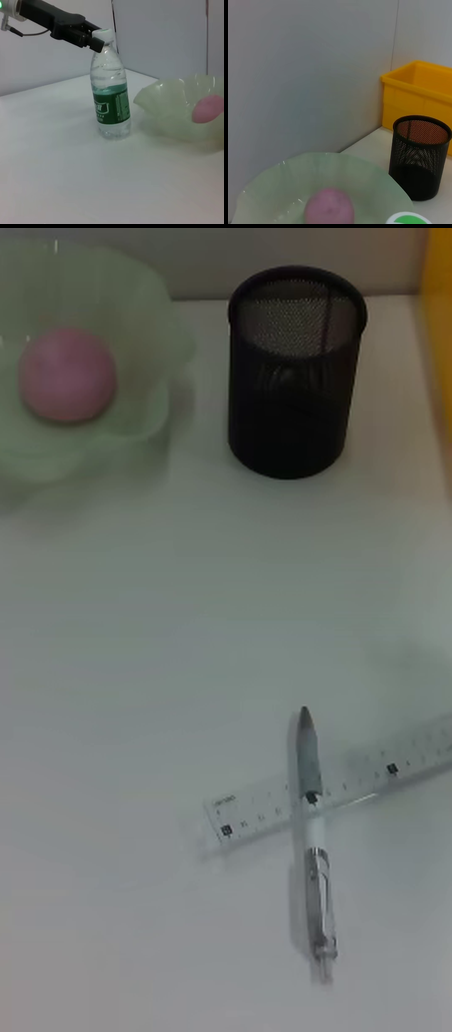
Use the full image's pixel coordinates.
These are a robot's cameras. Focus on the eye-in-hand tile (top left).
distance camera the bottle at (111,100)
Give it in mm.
455 mm.
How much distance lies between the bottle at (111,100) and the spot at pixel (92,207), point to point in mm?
173 mm.
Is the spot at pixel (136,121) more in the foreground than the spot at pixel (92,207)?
No.
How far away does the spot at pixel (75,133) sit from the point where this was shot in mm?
543 mm.
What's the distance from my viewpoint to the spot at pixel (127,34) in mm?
887 mm.
